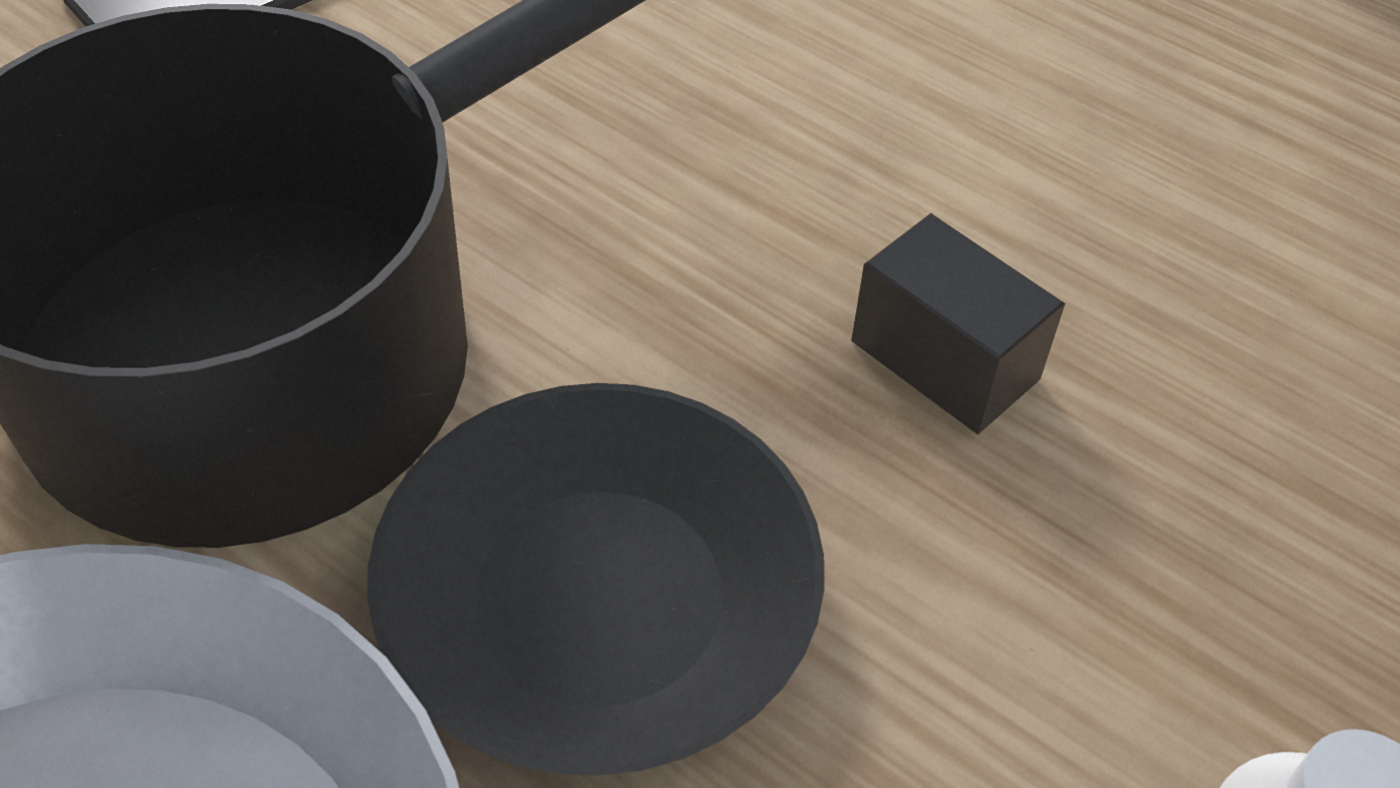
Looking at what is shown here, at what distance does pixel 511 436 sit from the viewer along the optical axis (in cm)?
51.0

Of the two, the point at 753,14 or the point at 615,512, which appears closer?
the point at 615,512

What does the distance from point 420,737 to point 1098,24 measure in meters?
0.461

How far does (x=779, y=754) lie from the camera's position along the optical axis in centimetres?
46.0

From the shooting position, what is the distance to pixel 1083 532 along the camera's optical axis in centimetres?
51.4

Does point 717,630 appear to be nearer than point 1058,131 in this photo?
Yes

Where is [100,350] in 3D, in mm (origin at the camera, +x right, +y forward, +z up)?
(-220, 547, 16)

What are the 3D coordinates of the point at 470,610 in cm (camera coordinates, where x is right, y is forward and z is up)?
(-7.4, 48.3, -7.0)

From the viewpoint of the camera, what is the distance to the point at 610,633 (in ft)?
1.576

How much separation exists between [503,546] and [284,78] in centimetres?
19.5

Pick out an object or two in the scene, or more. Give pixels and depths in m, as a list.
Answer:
- block (955, 322): 0.513 m

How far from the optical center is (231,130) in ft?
1.867

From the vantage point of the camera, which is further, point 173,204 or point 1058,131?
point 1058,131

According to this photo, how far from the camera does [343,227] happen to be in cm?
58.9

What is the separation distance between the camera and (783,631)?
0.465 meters

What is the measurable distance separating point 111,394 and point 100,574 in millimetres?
58

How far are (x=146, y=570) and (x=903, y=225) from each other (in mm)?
317

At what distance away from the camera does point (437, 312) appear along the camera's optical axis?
0.495 meters
